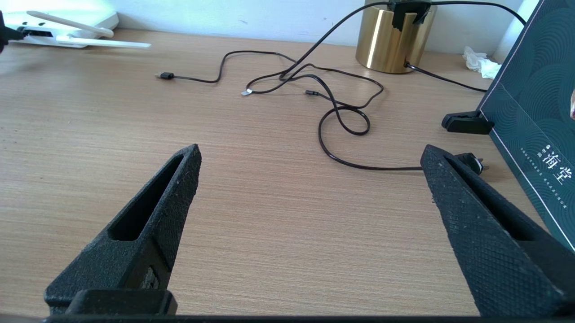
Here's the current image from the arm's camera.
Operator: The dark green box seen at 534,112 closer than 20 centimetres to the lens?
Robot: No
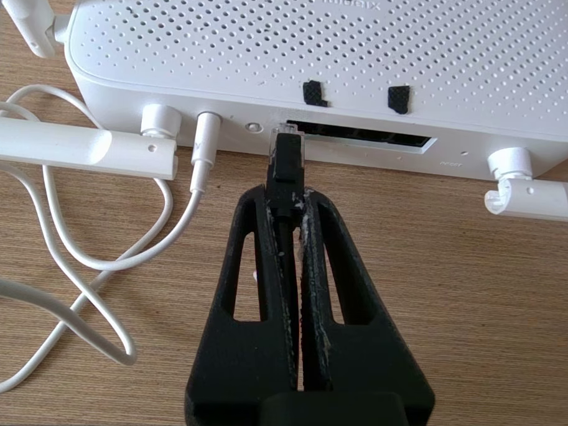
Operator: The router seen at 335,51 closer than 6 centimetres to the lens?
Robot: No
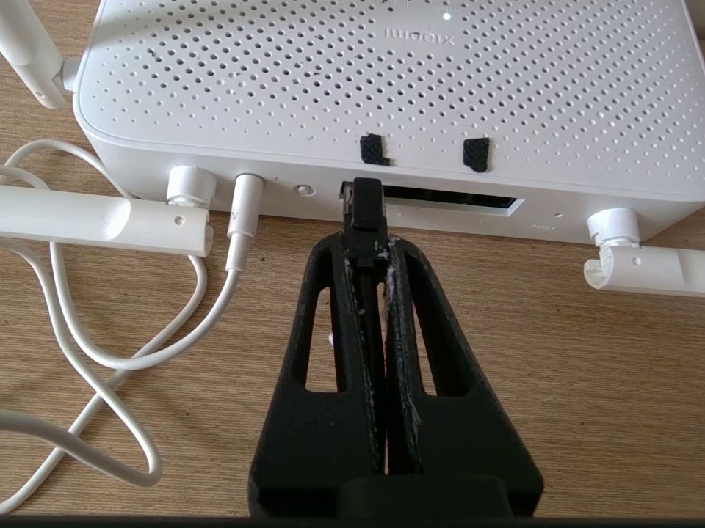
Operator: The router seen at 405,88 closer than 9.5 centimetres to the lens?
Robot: No
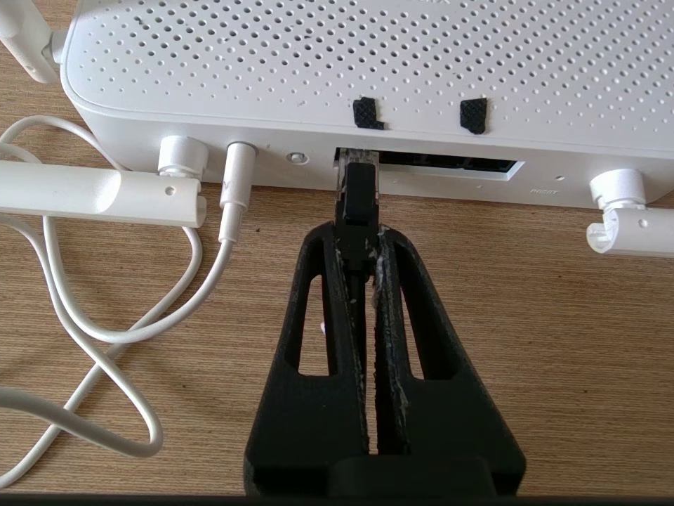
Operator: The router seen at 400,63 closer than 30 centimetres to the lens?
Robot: Yes
